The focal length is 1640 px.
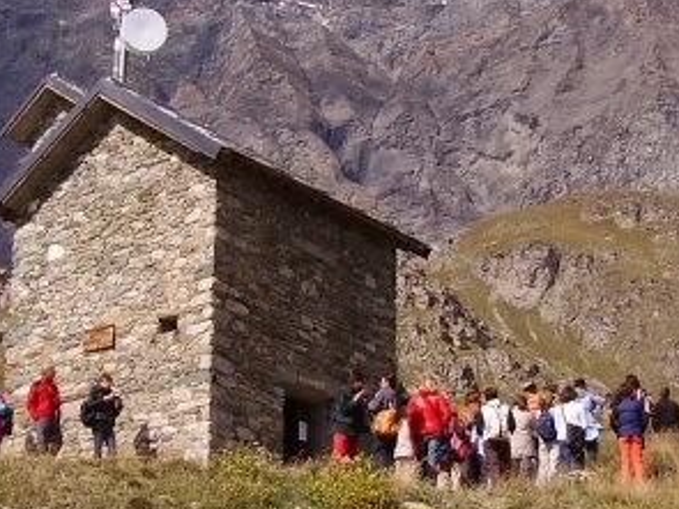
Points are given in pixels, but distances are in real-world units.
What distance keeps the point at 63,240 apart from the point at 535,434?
9.14 metres

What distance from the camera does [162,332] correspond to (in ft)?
87.4

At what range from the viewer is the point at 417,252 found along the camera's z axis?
31314 mm

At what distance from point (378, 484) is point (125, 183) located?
895 cm

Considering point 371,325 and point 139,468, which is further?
point 371,325

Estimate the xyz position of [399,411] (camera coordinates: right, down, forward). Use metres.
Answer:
(0.95, 2.50, 26.31)

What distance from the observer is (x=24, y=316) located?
2922 cm

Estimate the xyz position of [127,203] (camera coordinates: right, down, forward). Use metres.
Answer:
(-3.67, -0.88, 28.28)

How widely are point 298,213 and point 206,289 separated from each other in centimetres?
298

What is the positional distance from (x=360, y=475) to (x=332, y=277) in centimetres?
719

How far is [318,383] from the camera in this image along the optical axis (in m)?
27.8

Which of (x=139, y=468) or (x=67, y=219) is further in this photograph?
(x=67, y=219)

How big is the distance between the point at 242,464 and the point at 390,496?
244 cm

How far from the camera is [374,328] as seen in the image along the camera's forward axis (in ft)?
97.1

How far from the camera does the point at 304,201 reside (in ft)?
93.8

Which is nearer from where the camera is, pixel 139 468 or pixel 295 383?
pixel 139 468

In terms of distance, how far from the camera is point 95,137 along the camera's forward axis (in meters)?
29.3

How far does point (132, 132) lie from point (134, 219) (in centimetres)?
174

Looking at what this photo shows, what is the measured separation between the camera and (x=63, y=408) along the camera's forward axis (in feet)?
91.7

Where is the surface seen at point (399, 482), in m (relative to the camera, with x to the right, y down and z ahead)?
(0.85, 3.23, 23.37)

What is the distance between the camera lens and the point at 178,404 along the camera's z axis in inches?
1019
